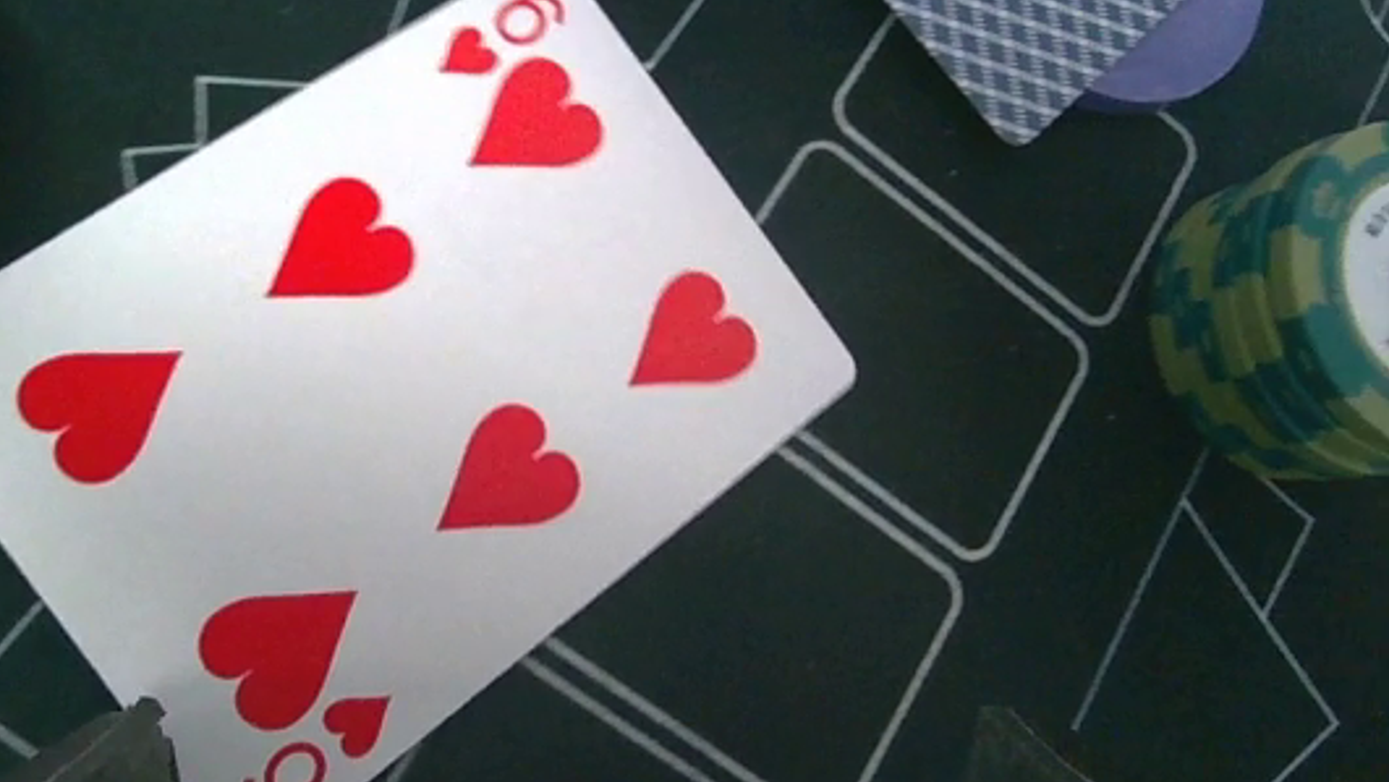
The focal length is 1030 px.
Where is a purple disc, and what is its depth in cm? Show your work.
Position in the image: (1196, 30)
Endpoints: (1166, 16), (1222, 75)
Apparent span = sqrt((1222 - 1166)**2 + (75 - 16)**2) = 81 px
Actual span ~ 1.1 cm
Distance from the camera = focal length * actual span / apparent span = 1030 * 1.1 / 81 = 14.0 cm
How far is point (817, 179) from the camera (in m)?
0.12
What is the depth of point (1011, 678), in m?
0.12
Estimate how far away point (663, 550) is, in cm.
11.2
